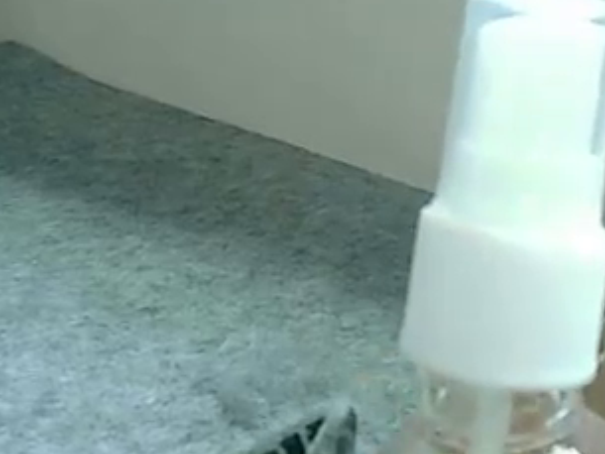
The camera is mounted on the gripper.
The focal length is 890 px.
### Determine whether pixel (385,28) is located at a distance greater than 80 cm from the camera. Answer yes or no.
no

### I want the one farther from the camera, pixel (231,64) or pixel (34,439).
pixel (231,64)

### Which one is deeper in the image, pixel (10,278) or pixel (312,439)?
pixel (10,278)

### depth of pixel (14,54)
62.3 cm

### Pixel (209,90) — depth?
51.4 cm

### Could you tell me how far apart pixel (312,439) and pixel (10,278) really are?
26.0 cm

